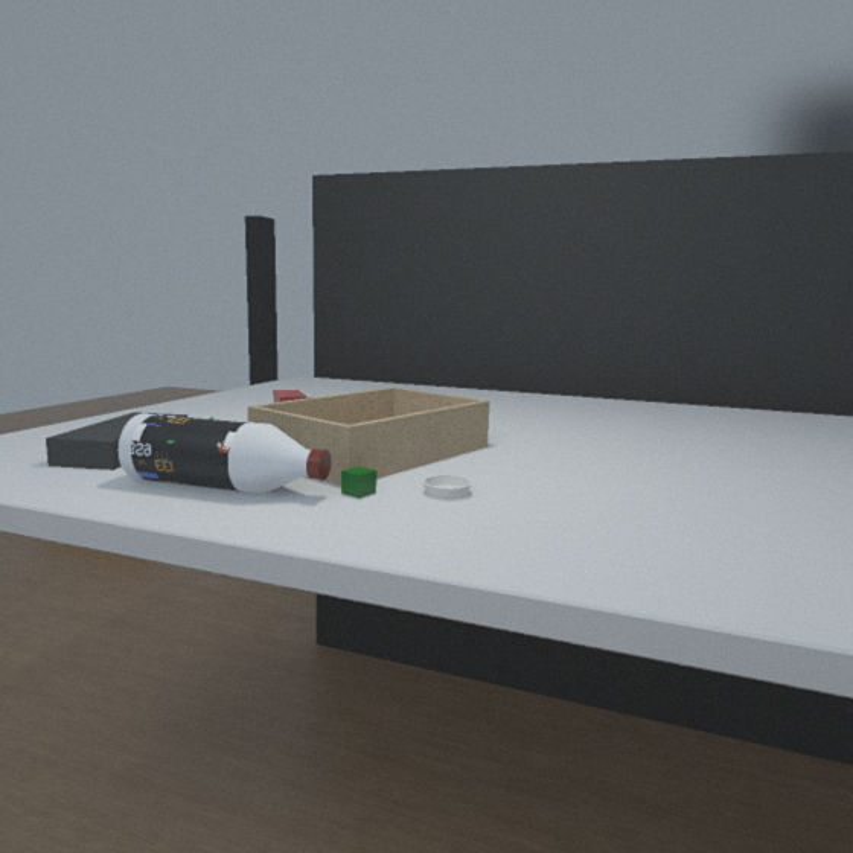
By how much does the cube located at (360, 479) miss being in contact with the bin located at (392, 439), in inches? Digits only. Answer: 0.4
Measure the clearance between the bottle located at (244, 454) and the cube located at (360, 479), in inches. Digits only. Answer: 0.4
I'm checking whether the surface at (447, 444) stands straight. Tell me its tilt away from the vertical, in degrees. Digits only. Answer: 0
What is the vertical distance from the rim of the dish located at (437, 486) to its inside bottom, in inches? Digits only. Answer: 0.4
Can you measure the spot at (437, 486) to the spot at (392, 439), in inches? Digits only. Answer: 3.2
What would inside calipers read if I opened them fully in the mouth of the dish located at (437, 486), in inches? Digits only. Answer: 1.8
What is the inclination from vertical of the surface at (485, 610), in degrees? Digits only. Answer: 0
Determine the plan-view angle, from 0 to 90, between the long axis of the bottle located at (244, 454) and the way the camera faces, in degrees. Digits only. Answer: 74
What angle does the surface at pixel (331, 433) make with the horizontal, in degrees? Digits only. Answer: 89
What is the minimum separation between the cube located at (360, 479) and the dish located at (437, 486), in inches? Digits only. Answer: 1.8
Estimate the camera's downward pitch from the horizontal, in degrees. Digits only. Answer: 11
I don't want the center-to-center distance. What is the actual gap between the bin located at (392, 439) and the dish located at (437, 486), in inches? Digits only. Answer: 2.4
